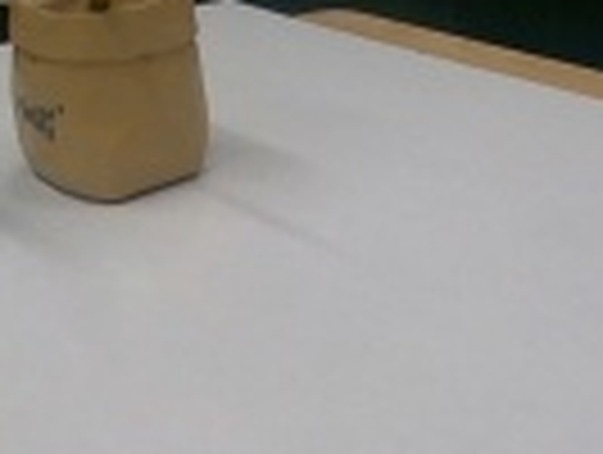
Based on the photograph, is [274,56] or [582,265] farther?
[274,56]

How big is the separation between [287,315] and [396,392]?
0.175ft

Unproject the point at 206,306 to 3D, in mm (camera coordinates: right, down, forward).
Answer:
(-30, 26, 320)

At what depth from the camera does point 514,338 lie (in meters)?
0.295

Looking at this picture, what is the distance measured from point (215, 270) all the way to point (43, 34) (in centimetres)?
11.3

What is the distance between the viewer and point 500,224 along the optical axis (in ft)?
1.207

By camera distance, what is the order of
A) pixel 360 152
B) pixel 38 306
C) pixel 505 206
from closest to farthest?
pixel 38 306, pixel 505 206, pixel 360 152

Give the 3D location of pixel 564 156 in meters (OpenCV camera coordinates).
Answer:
(0.116, -0.031, 0.429)

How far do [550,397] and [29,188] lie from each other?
242mm

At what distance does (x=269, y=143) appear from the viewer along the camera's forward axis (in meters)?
0.455

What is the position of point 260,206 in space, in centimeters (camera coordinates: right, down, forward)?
(-1.5, -0.8, 38.9)

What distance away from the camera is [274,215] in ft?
1.255

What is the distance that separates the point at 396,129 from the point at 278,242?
0.428ft

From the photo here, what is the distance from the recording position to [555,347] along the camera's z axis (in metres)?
0.291

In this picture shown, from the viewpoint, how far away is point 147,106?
386 mm

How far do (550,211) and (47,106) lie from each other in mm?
199

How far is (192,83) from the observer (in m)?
0.400

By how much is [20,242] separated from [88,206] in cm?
3.6

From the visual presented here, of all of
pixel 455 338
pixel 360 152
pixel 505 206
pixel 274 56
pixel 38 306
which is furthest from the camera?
pixel 274 56

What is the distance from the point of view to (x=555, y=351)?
0.942ft

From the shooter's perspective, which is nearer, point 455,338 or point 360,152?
point 455,338

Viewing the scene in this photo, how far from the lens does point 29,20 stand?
0.374 m

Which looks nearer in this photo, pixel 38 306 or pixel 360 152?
pixel 38 306
